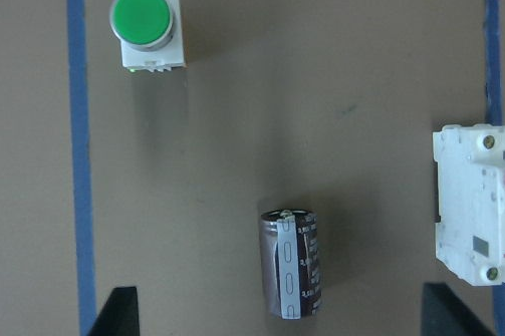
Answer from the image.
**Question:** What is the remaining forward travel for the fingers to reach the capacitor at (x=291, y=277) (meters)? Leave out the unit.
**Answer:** 0.085

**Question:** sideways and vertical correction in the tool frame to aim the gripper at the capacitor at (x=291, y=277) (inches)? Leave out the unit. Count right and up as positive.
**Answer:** (0.6, -1.2)

